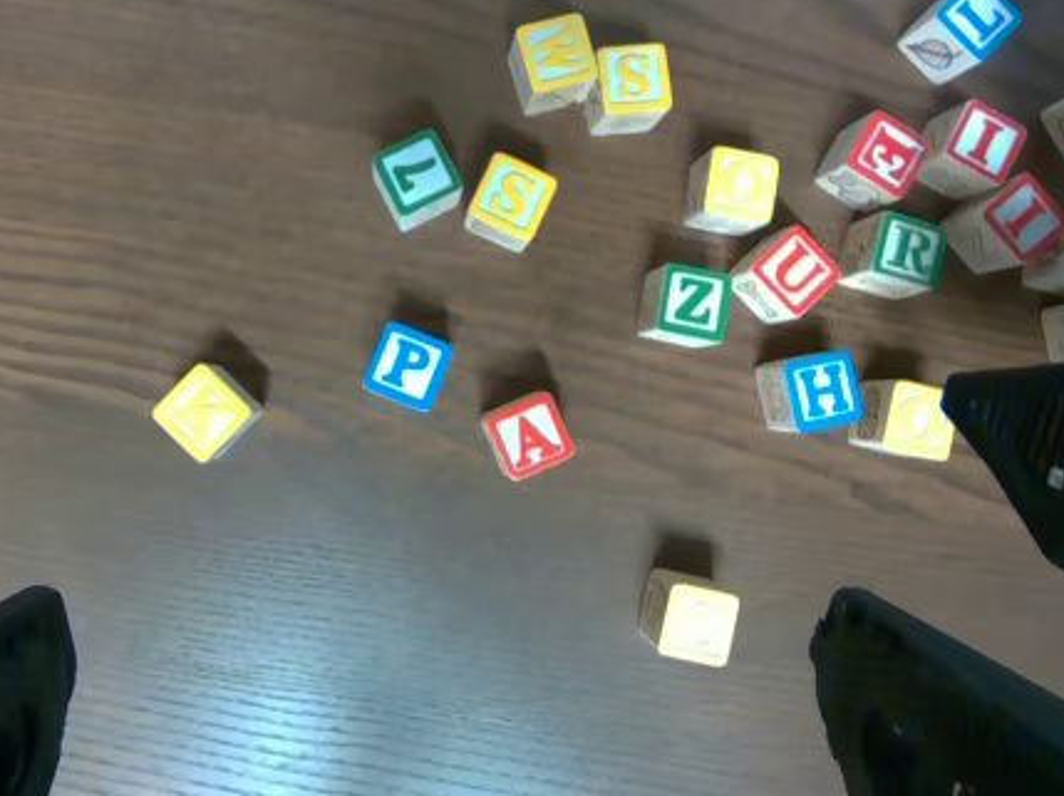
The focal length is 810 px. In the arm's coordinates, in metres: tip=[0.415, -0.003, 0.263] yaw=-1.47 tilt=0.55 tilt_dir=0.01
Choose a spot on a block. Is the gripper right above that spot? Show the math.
Block: at (963, 28)
Spot straight below the gripper: (398, 478)
Gap right in the image ≈ 0.248 m
Gap up in the image ≈ 0.202 m
Image right, in the arm's axes = (cos(yaw), sin(yaw)) = (cos(-1.47), sin(-1.47)) = (0.101, -0.995)
Image up, in the arm's axes = (-sin(yaw), cos(yaw)) = (0.995, 0.101)
Move = gap right × image right + gap up × image up = 0.248 × (0.101, -0.995) + 0.202 × (0.995, 0.101) = (0.226, -0.226) m
Target = tip + move = (0.415, -0.003) + (0.226, -0.226) = (0.641, -0.229) m
Length of the move = √(0.226² + (-0.226)²) = 0.320 m
Lined up (within 0.02 m)? 0.320 ≥ 0.02, so no
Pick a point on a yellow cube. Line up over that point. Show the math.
Yellow cube: at (512, 199)
Spot straight below the gripper: (398, 478)
Gap right in the image ≈ 0.045 m
Gap up in the image ≈ 0.120 m
Image right, in the arm's axes = (cos(yaw), sin(yaw)) = (cos(-1.47), sin(-1.47)) = (0.101, -0.995)
Image up, in the arm's axes = (-sin(yaw), cos(yaw)) = (0.995, 0.101)
Move = gap right × image right + gap up × image up = 0.045 × (0.101, -0.995) + 0.120 × (0.995, 0.101) = (0.124, -0.033) m
Target = tip + move = (0.415, -0.003) + (0.124, -0.033) = (0.539, -0.036) m
Length of the move = √(0.124² + (-0.033)²) = 0.128 m
Lined up already (within 0.02 m)? 0.128 ≥ 0.02, so no
